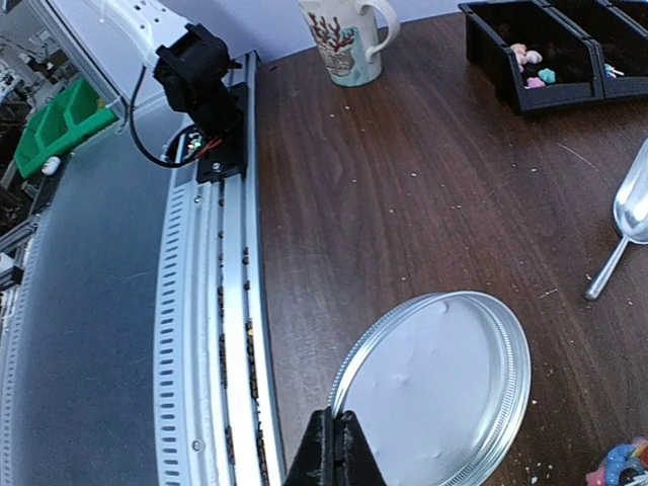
Is the point at (122, 469) nearer the camera than the point at (427, 319), or is it the reverse?
(a) the point at (427, 319)
(b) the point at (122, 469)
a
From the camera, how far is the point at (331, 454)?
(a) 4.0 centimeters
(b) 2.2 centimeters
(c) 7.2 centimeters
(d) 13.0 centimeters
c
Along the viewing direction, how far away is the point at (58, 232)?
(a) 94.0 centimeters
(b) 34.2 centimeters
(c) 67.1 centimeters
(d) 47.9 centimeters
d
What's the distance from my viewpoint to the point at (568, 301)?
(a) 42.6 centimeters
(b) 23.4 centimeters
b
closer to camera: the point at (358, 278) or the point at (439, 85)?
(a) the point at (358, 278)
(b) the point at (439, 85)
a
